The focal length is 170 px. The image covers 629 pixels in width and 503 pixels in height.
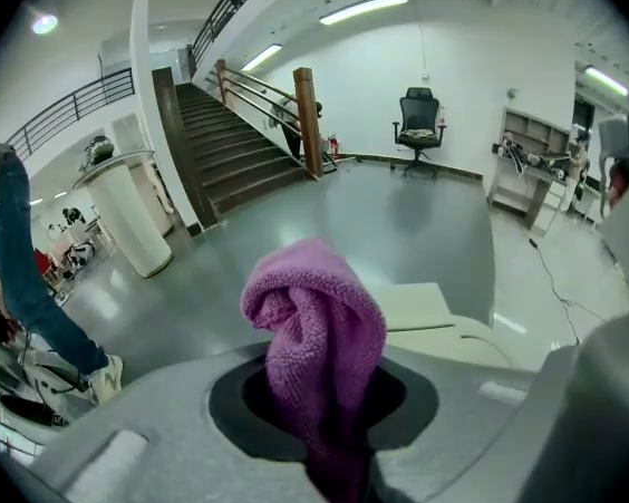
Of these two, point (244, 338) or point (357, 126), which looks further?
point (357, 126)

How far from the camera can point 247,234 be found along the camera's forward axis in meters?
1.100

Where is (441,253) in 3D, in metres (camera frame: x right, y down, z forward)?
(0.625, 0.009, 0.707)

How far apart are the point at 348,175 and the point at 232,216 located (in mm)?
1389

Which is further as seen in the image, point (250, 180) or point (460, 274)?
point (250, 180)

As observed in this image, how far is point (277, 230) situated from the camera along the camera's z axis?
108.7 cm

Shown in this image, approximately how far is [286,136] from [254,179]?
139.1 centimetres

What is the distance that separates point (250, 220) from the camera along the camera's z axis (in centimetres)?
127.7

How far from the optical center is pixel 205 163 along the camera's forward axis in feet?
5.444

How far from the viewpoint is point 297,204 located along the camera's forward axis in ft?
4.542

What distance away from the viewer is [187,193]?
3.559 feet

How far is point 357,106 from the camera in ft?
7.006

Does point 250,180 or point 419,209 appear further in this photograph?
point 250,180

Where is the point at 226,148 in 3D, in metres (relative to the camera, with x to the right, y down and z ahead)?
(-1.097, -1.272, 1.796)

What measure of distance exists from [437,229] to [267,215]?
120.4cm

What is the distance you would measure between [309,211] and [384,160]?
6.414ft

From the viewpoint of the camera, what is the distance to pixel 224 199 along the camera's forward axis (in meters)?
1.451
